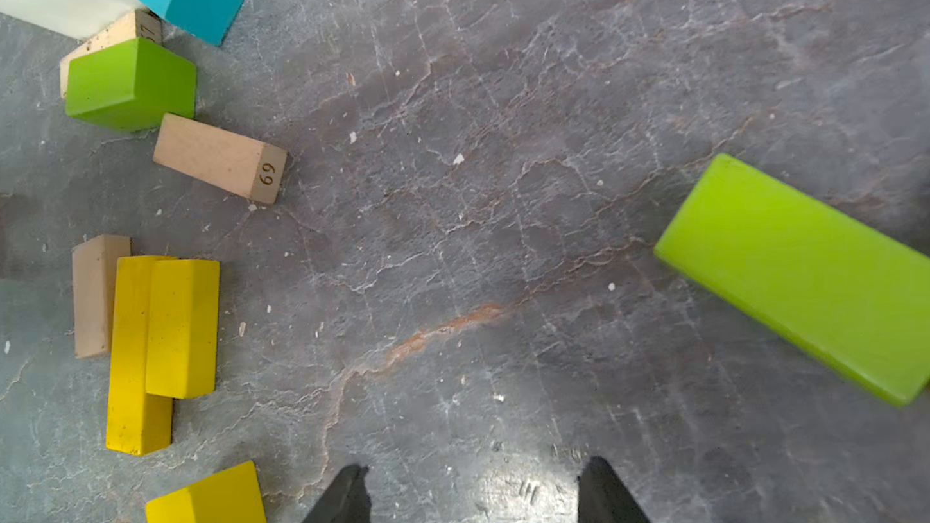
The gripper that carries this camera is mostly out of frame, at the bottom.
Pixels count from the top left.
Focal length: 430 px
The gripper should point straight at the green brick at (848,292). How far must it move in each in-plane direction?
A: left 8.4 cm and up 3.7 cm
B: right 8.4 cm and up 3.7 cm
C: left 8.4 cm and down 3.7 cm
D: right 8.4 cm and down 3.7 cm

B: right 8.4 cm and up 3.7 cm

The gripper should point straight at the tan block at (232,162). How far must it move in each in-plane direction?
A: right 11.0 cm and up 3.4 cm
B: left 11.0 cm and up 3.4 cm
C: right 11.0 cm and down 3.4 cm
D: left 11.0 cm and down 3.4 cm

B: left 11.0 cm and up 3.4 cm

The gripper should point straight at the yellow block at (206,520). How far must it move in each in-plane direction?
A: left 10.5 cm and up 7.8 cm
B: left 10.5 cm and down 7.8 cm
C: right 10.5 cm and down 7.8 cm
D: right 10.5 cm and up 7.8 cm

B: left 10.5 cm and down 7.8 cm

